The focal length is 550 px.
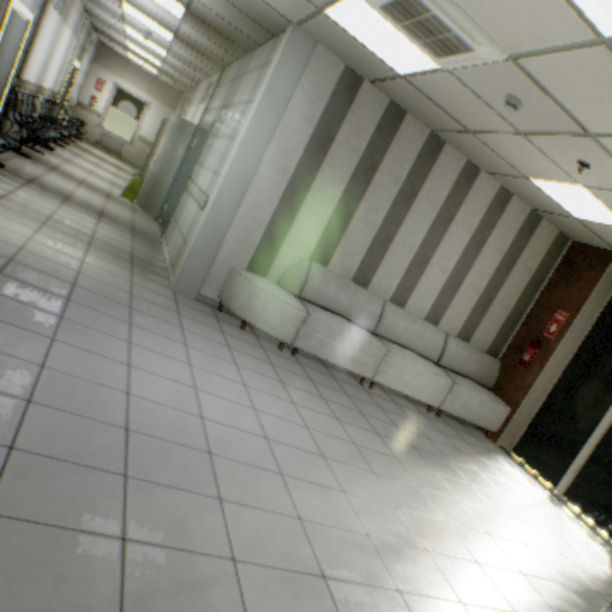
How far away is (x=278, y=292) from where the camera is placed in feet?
22.3

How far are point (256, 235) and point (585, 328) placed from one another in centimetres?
482

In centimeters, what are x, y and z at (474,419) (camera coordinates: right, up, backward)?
(253, -170, -780)

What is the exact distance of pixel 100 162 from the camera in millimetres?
18397

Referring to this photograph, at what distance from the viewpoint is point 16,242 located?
581 cm

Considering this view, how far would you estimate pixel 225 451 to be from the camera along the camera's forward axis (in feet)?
11.6

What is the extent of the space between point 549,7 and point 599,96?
0.89 m

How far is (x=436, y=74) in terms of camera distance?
18.0ft

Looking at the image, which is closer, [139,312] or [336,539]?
[336,539]

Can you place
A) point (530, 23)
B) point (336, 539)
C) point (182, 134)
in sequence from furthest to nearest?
1. point (182, 134)
2. point (530, 23)
3. point (336, 539)

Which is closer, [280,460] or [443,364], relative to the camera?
[280,460]

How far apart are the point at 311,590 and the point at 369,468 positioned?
199 cm

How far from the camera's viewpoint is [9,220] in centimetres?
649

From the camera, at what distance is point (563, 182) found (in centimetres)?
613

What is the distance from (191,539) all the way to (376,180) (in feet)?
18.9

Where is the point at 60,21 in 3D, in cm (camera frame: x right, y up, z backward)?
(-497, 577, -1348)

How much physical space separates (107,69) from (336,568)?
2328 cm

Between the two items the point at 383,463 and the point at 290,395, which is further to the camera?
the point at 290,395

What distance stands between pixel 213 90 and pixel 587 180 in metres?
8.78

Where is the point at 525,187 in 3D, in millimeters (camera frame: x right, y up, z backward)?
(2917, 1525, -7230)

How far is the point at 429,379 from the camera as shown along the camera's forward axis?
291 inches

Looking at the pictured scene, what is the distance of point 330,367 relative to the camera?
24.0ft

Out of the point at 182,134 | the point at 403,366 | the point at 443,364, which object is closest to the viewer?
the point at 403,366
